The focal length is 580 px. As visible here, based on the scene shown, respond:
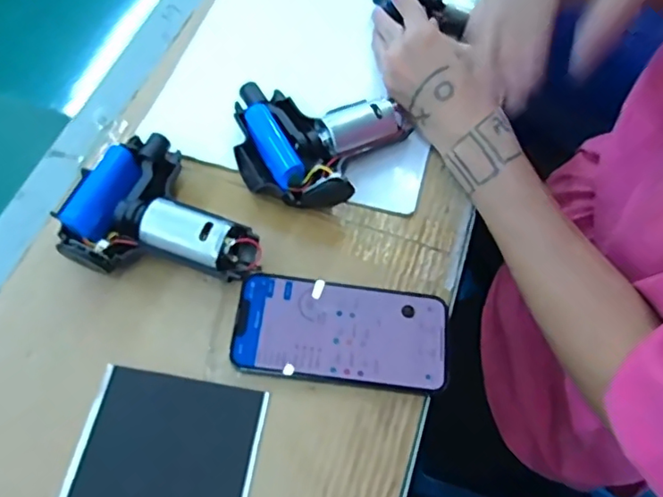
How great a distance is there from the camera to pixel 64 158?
46.9cm

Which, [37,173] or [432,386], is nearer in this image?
[432,386]

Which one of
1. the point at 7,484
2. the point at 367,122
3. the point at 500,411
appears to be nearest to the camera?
the point at 7,484

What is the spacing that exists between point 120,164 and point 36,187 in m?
0.086

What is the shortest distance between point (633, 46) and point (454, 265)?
1.189 ft

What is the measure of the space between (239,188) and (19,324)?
0.590 ft

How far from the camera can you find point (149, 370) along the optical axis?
37.6 centimetres

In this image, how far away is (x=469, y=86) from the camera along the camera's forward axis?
1.446ft

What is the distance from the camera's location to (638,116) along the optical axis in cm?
48.7

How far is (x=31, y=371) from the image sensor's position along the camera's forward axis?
0.372 meters

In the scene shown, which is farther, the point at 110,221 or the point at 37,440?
the point at 110,221

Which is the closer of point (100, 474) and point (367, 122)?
point (100, 474)

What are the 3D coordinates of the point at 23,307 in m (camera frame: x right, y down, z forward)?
(-0.209, 0.040, 0.392)

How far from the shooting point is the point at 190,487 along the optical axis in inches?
13.72

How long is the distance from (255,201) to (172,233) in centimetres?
7.8

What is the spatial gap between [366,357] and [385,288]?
2.16 inches

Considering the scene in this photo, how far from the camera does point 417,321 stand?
400 millimetres

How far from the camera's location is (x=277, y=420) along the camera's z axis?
36.5 centimetres

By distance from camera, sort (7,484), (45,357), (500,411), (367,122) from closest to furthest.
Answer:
(7,484)
(45,357)
(367,122)
(500,411)

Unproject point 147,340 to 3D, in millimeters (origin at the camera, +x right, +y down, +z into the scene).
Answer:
(-123, 61, 387)

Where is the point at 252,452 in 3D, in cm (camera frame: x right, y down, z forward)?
(-4.9, 12.7, 35.8)

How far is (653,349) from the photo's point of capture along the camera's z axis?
1.098 ft

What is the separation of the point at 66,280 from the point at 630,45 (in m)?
0.587
